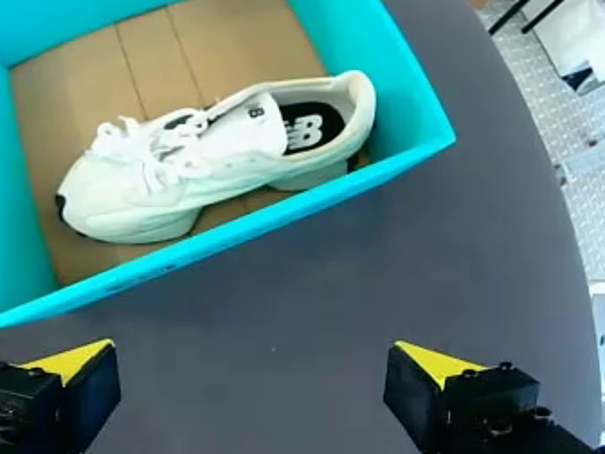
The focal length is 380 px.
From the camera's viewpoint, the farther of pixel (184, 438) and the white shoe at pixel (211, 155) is pixel (184, 438).
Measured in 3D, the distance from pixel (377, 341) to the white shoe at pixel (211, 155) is 0.260 metres.
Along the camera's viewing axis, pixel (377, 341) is 0.392 metres out.
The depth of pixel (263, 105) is 0.279 metres.
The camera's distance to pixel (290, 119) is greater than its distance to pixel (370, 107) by 0.060 metres.
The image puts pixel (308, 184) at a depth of 0.364 metres.
